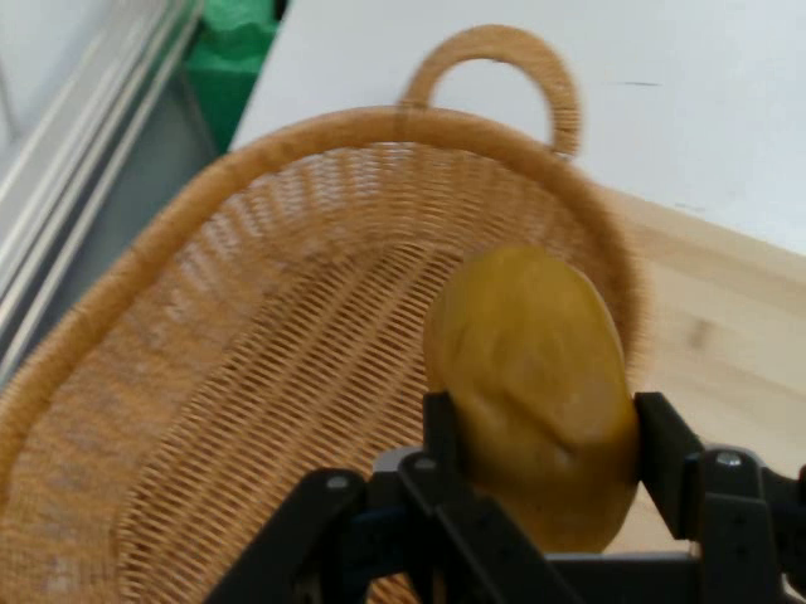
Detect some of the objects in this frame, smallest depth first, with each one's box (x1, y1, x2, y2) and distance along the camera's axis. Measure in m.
brown wicker basket: [0, 26, 644, 603]; 0.445 m
green plastic object: [185, 0, 278, 152]; 0.750 m

